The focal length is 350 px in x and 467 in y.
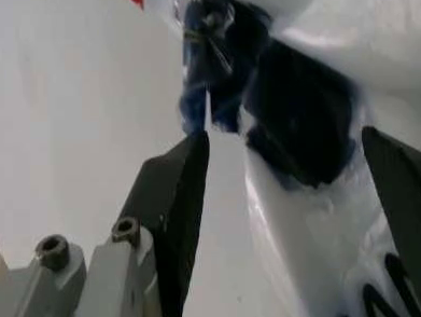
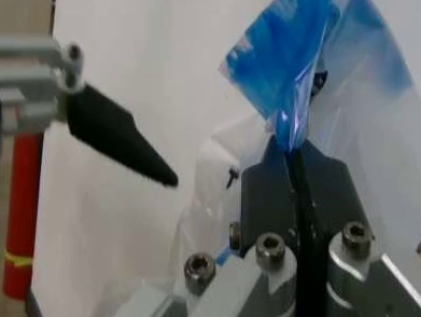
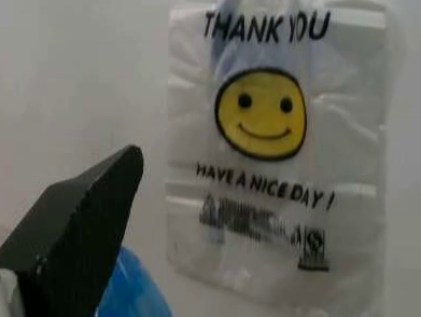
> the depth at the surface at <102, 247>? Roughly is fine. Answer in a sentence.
From the viewpoint of this photo, the surface at <102, 247> is 10 cm away.
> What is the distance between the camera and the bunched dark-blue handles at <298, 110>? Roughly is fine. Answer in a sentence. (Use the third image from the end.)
The distance from the camera to the bunched dark-blue handles at <298, 110> is 15 cm.
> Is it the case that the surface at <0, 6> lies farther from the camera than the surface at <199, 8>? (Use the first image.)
yes
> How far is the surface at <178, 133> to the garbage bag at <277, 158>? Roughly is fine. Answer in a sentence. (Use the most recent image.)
The estimated distance from the garbage bag at <277, 158> to the surface at <178, 133> is 15 cm.
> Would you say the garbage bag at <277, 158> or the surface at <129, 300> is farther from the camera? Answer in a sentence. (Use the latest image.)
Of the garbage bag at <277, 158> and the surface at <129, 300>, the more remote from the camera is the garbage bag at <277, 158>.
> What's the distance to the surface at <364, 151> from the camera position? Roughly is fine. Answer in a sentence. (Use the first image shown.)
The surface at <364, 151> sits 13 cm from the camera.
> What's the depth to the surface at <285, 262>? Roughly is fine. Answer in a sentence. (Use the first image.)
The camera depth at the surface at <285, 262> is 18 cm.
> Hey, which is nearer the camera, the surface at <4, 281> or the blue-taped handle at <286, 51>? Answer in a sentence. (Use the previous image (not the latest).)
When the surface at <4, 281> and the blue-taped handle at <286, 51> are compared by distance to the camera, the closer is the blue-taped handle at <286, 51>.
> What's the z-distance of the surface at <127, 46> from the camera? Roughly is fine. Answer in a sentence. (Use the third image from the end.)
From where the picture was taken, the surface at <127, 46> is about 26 cm away.
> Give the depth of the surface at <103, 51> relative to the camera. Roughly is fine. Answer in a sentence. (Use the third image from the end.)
The surface at <103, 51> sits 28 cm from the camera.
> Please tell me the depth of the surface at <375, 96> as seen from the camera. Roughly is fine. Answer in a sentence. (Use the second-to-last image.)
Measured from the camera, the surface at <375, 96> is 25 cm away.
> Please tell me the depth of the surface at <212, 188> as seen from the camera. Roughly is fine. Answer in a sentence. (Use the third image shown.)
Seen from the camera, the surface at <212, 188> lies at a depth of 49 cm.
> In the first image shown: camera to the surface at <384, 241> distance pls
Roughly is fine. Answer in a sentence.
The camera is separated from the surface at <384, 241> by 14 cm.
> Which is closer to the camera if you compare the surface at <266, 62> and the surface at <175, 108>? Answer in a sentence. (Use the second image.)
Of the surface at <266, 62> and the surface at <175, 108>, the lower depth value goes to the surface at <266, 62>.
